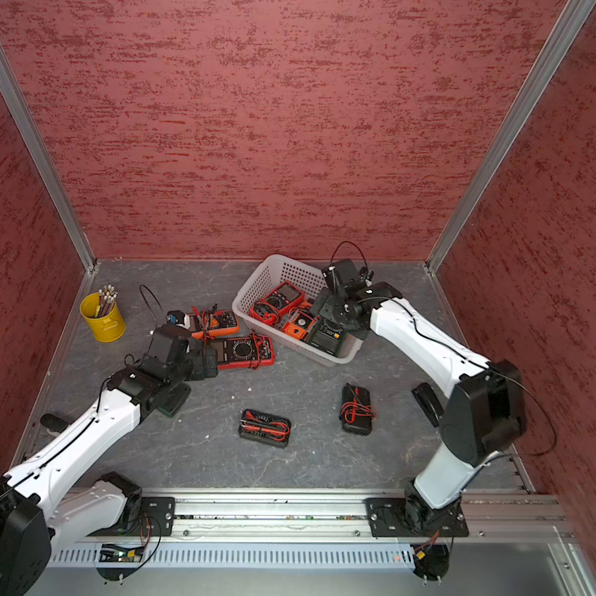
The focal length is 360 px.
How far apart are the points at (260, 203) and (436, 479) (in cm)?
80.8
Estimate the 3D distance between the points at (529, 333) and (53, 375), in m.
1.232
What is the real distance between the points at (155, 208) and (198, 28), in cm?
49.3
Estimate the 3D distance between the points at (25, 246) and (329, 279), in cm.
76.5
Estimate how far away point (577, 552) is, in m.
0.726
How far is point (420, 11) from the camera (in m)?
0.724
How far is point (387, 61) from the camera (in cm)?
79.1
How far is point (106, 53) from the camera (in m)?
0.782
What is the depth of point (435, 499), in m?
0.624
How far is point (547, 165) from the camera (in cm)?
80.7
